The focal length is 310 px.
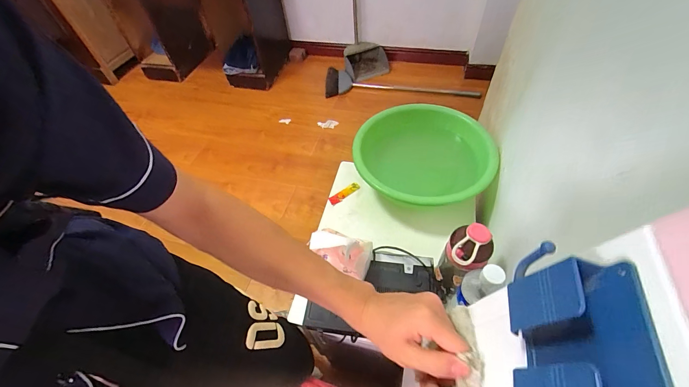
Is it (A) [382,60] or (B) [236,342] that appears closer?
(B) [236,342]

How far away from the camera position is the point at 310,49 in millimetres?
2117

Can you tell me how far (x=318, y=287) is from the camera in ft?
1.157

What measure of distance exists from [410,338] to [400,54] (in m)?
1.952

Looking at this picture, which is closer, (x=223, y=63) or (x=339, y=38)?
(x=223, y=63)

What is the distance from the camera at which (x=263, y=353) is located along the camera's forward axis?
1.759 feet

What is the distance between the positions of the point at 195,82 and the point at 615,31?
2115 millimetres

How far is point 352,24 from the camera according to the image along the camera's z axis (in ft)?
7.776

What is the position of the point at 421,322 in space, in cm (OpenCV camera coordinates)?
(7.6, 12.7, 30.3)

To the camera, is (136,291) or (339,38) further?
(339,38)

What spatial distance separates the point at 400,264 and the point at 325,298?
0.333 metres

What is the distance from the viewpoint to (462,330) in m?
0.313

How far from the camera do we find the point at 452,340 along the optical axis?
0.977ft

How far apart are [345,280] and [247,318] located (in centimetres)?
26.8

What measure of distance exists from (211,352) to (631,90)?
1.075m

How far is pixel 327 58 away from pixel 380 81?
43.5 centimetres

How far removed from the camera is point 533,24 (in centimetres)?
72.3

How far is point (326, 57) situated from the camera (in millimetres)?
2073

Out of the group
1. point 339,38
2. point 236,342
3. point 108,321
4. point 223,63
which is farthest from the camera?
point 339,38

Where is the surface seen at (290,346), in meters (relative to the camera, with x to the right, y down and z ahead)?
(-0.103, 0.291, 0.584)

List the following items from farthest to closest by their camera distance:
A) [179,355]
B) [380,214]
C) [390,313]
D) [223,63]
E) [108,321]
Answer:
1. [223,63]
2. [380,214]
3. [179,355]
4. [108,321]
5. [390,313]

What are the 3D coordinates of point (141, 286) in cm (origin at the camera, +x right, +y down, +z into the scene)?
(-27.3, 12.5, 41.1)

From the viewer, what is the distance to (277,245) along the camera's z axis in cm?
35.4
